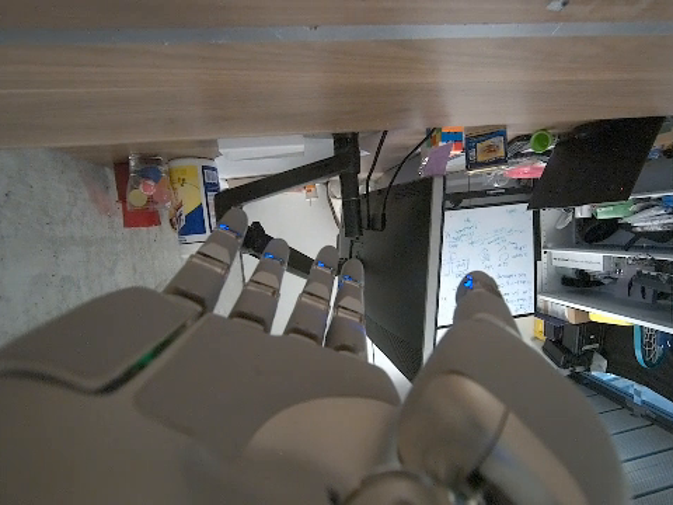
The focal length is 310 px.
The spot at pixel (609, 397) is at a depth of 210.2 cm.
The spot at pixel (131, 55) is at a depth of 26.9 cm.
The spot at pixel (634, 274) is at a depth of 163.2 cm.
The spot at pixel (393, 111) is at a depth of 43.9 cm.
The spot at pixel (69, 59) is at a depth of 27.1 cm.
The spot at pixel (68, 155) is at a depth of 65.7 cm.
